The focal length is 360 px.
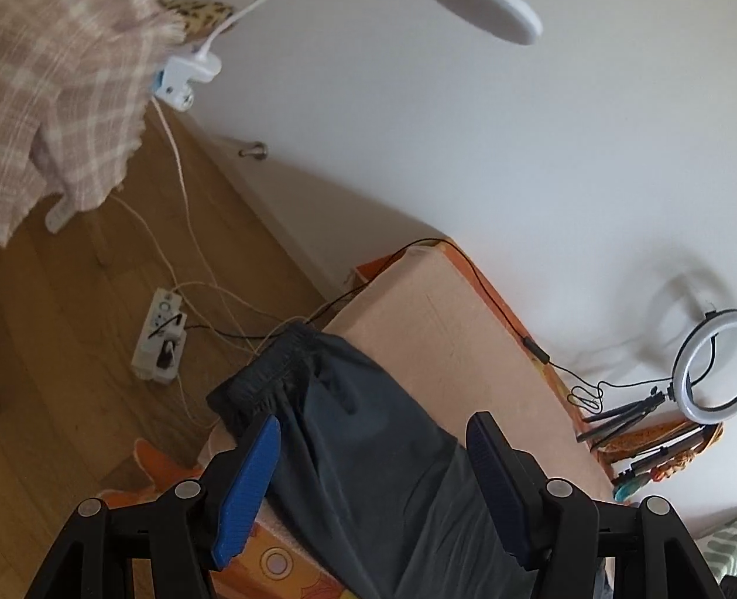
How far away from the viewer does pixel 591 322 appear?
1.982 feet

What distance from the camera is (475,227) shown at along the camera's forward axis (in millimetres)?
643

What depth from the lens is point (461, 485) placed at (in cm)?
29.9

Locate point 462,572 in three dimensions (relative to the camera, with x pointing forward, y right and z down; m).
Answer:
(0.239, 0.082, 0.237)

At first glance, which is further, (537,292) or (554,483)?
(537,292)

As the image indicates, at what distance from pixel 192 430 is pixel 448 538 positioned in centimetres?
40.9

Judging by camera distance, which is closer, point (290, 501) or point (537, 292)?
point (290, 501)

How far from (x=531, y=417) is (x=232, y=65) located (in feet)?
3.23

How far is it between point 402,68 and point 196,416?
701 millimetres

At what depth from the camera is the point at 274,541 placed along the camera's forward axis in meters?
0.19

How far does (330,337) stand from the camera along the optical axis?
11.43 inches

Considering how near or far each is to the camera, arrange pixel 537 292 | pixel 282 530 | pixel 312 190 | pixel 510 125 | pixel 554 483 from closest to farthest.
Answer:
pixel 554 483 < pixel 282 530 < pixel 510 125 < pixel 537 292 < pixel 312 190

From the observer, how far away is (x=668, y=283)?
1.638 ft

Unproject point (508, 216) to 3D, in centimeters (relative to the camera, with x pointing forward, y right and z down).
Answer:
(60.8, 25.2, -15.2)

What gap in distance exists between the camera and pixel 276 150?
0.76 metres

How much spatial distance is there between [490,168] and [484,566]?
597 millimetres

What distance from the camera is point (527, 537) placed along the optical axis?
0.193 feet

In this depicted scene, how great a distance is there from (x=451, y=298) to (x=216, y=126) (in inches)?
29.32

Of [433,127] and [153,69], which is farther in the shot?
[433,127]

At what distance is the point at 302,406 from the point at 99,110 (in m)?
0.27

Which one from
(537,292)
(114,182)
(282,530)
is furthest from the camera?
(537,292)

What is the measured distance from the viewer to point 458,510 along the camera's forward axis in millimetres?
280

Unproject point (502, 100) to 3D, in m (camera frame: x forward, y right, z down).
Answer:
(0.526, 0.229, -0.349)
